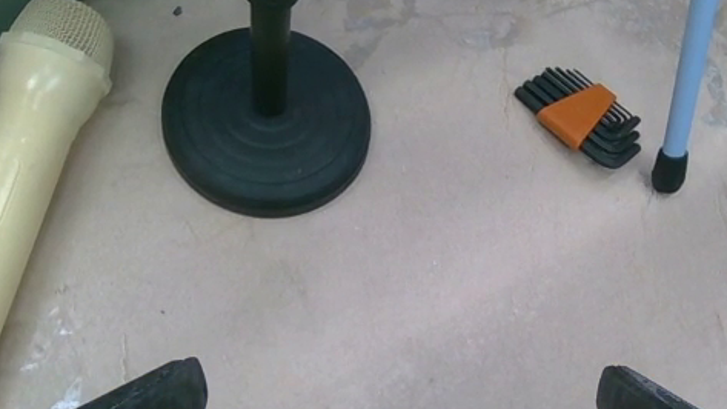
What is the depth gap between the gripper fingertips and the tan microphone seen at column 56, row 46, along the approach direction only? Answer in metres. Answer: 0.194 m.
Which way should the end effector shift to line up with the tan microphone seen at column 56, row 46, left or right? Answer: Left.
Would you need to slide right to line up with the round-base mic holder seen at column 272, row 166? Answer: Nope.
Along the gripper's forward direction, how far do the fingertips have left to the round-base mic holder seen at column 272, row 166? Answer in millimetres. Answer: 183 mm.
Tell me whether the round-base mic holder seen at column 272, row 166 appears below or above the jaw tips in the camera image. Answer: Above.
